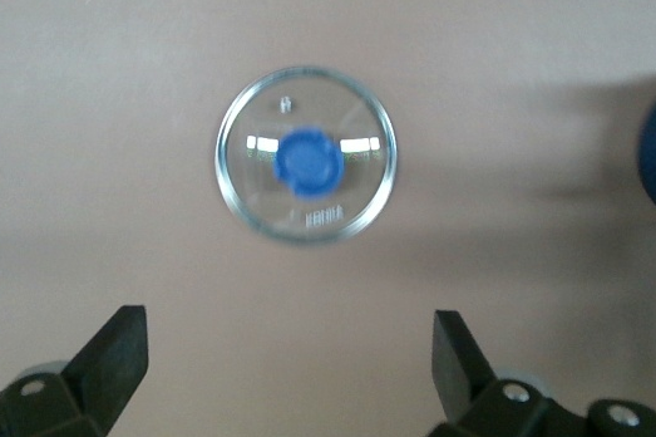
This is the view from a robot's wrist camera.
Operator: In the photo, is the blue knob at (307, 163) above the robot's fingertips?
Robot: Yes.
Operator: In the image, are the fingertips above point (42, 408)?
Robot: Yes.
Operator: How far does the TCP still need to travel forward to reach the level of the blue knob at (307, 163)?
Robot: The blue knob at (307, 163) is 27.0 cm ahead.
